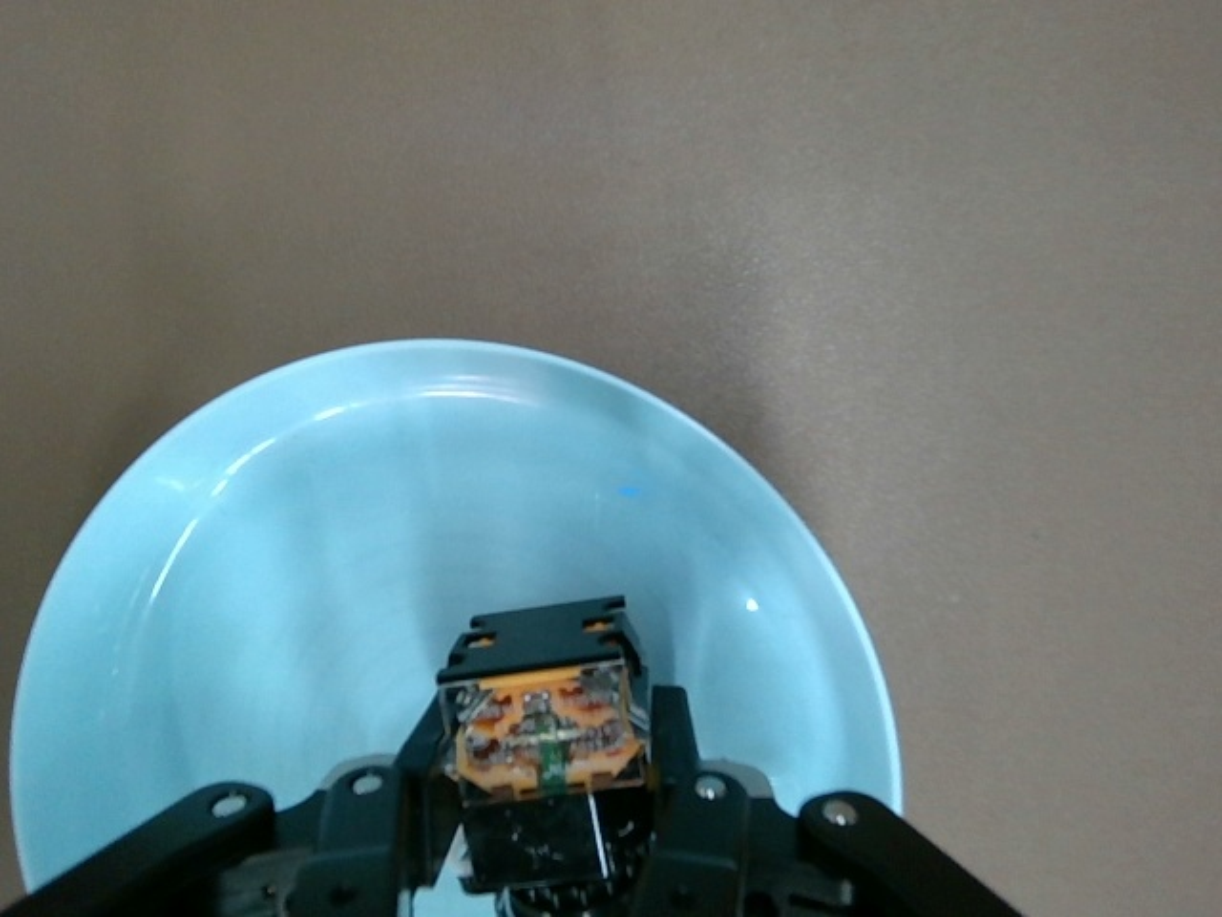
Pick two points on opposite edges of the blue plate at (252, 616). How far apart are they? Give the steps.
Actual span ≈ 16.5 cm
Edge pixels: (36, 630), (827, 558)
Span in pixels = √((827 − 36)² + (630 − 558)²) = 794 px
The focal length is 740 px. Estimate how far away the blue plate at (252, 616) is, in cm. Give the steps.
Distance from the camera = focal length × actual span / span in pixels = 740 × 16.5 / 794 = 15.4 cm
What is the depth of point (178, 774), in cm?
17.1
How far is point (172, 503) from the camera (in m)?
0.159
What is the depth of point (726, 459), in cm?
14.6
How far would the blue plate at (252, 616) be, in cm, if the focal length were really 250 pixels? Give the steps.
Distance from the camera = focal length × actual span / span in pixels = 250 × 16.5 / 794 = 5.2 cm
